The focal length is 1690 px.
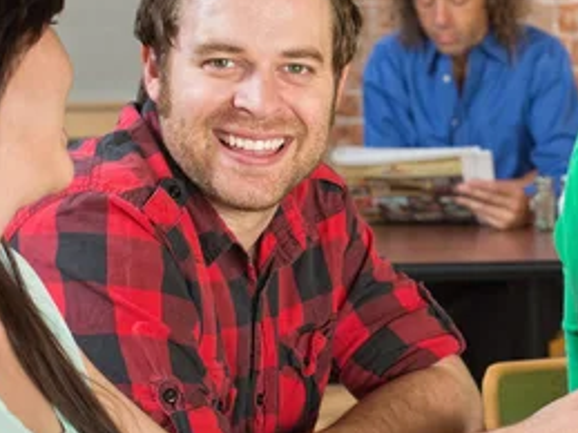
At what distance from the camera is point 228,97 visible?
2006 millimetres

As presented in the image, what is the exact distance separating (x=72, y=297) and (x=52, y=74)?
609mm

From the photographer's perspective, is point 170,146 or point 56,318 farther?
point 170,146

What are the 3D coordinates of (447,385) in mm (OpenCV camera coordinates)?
(205, 219, 2189)

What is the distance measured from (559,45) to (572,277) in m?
2.65

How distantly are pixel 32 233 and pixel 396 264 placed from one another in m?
1.62

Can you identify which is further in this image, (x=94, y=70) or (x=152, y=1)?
(x=94, y=70)

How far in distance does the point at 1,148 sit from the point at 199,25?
790 millimetres

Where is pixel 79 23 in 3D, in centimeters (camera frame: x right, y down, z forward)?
(-75, -69, 614)

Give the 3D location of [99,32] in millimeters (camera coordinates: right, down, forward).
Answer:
(-679, -661, 6146)

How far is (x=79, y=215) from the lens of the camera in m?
1.88

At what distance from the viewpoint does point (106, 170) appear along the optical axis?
1.96 meters

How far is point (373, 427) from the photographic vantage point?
206 centimetres

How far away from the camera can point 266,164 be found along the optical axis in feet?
6.50

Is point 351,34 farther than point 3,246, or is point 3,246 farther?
point 351,34

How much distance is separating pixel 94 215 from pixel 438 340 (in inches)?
22.6

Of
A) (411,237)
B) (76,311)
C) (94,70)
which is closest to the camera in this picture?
(76,311)

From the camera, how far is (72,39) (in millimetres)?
6154

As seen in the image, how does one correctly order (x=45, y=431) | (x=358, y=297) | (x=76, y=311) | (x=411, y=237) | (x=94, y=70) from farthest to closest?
(x=94, y=70), (x=411, y=237), (x=358, y=297), (x=76, y=311), (x=45, y=431)

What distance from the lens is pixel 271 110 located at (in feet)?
6.53

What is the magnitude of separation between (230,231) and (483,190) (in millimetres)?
1942

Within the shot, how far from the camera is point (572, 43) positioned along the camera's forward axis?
4.94 meters

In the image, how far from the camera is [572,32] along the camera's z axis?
493 centimetres
